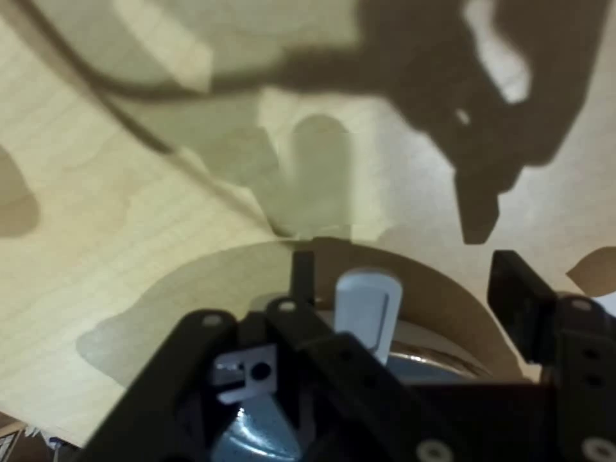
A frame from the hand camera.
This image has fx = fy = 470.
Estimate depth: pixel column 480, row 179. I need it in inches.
roughly 6.2 inches
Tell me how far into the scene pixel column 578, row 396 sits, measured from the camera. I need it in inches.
roughly 3.2 inches
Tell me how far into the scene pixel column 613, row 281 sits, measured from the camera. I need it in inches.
roughly 6.8 inches
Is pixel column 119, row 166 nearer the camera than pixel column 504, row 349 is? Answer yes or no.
yes
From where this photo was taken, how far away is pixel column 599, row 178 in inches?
roughly 6.0 inches
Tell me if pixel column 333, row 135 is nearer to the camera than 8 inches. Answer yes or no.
yes
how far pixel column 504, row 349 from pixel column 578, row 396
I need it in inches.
roughly 5.8 inches
